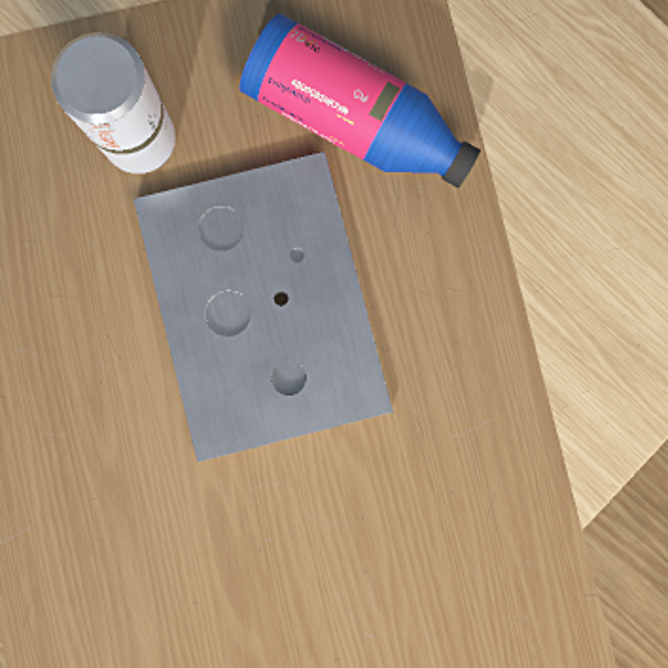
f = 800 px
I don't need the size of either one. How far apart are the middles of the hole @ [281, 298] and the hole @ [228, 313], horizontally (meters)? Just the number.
0.04
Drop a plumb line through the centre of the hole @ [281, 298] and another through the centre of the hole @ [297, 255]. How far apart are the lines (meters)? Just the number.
0.03
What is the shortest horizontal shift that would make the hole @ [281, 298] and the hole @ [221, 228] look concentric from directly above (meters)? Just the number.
0.07
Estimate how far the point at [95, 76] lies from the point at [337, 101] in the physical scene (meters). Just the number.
0.16
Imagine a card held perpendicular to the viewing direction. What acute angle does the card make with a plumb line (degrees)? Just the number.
86
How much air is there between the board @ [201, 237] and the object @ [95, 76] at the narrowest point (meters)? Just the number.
0.02
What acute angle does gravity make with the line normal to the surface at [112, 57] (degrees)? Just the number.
0
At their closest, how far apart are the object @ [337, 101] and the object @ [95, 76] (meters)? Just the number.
0.05
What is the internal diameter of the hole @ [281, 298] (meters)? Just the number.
0.01
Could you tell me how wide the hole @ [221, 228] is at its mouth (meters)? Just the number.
0.03
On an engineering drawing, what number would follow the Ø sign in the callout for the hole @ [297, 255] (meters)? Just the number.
0.01
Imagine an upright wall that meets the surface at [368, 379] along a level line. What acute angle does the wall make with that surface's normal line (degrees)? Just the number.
0
